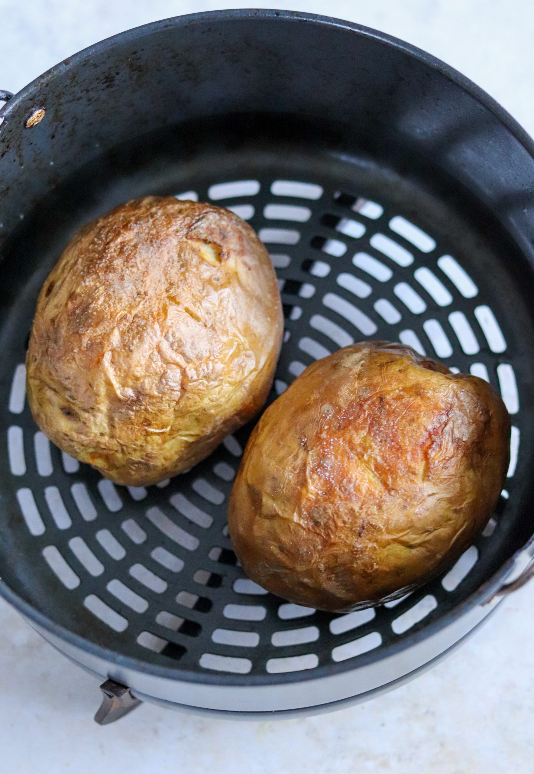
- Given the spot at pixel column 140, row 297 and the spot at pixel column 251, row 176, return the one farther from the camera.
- It's the spot at pixel column 251, row 176.
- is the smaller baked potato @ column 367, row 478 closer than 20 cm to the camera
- No
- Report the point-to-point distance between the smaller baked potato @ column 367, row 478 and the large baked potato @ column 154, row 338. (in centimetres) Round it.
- It comes to 9 cm.
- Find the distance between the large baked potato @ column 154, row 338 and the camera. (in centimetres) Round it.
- Its depth is about 41 cm.
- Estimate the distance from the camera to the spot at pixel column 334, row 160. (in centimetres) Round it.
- 51 cm.
